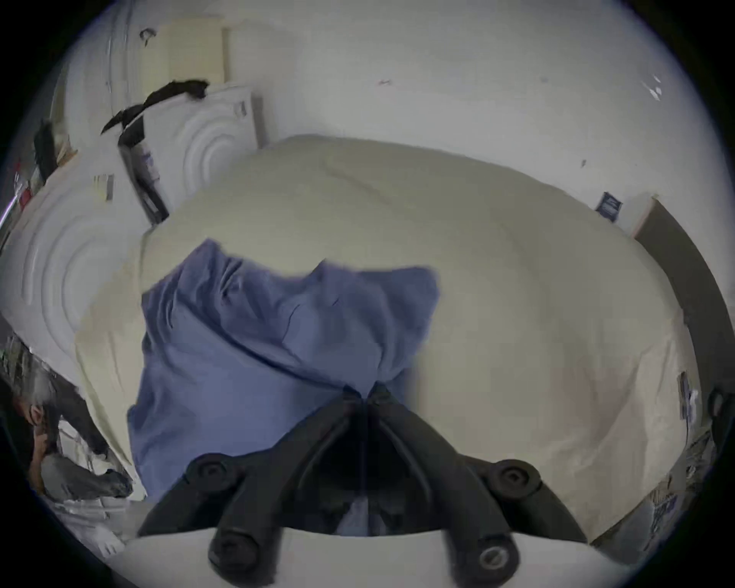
<question>how far away is the point at (216, 198) from the camera in this shot
(in mm) Roughly is fine. Use a full sentence.</question>
<answer>In camera coordinates, the point at (216, 198) has a depth of 522 mm.</answer>
<question>closer one? the point at (271, 182) / the point at (493, 361)
Use a full sentence.</question>
<answer>Depth-wise, of the point at (271, 182) and the point at (493, 361), the nearer is the point at (493, 361).</answer>
<question>Looking at this photo, what's the depth of the point at (349, 212), in mm? Roughly is fine. Use a full sentence.</question>
<answer>The estimated depth of the point at (349, 212) from the camera is 400 mm.</answer>
<question>Which of these two is further from the camera: the point at (300, 391), the point at (391, 446)? Use a full sentence.</question>
<answer>Comparing the point at (391, 446) and the point at (300, 391), the more distant object is the point at (300, 391).</answer>
<question>Please tell me the depth of the point at (292, 124) as seen from the camera. (in mm) Roughly is fine. Use a full sentence.</question>
<answer>The z-distance from the camera to the point at (292, 124) is 813 mm.</answer>
